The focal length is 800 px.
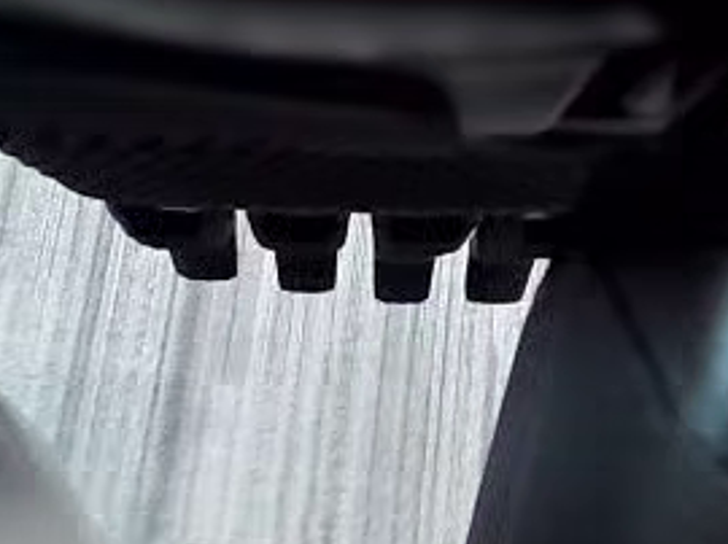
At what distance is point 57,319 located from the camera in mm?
534

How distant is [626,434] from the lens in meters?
0.049

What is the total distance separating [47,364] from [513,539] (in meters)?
0.516

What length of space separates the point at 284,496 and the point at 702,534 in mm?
540

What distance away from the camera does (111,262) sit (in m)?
0.560

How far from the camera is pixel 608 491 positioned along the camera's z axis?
0.050 metres

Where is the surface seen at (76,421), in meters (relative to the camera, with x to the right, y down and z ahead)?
(-0.188, 0.098, 0.520)

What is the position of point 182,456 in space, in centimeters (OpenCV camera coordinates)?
(-12.5, 12.7, 53.9)

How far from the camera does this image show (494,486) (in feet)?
0.204

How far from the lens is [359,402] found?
60.3cm

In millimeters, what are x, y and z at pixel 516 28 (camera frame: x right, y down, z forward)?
(8, -12, 44)

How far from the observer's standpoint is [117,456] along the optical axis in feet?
1.715

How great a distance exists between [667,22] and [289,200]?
2.8 cm

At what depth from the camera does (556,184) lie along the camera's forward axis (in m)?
0.052

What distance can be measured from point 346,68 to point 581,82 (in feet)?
0.042

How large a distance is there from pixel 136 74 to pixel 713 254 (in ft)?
0.110

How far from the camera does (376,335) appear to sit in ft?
2.047
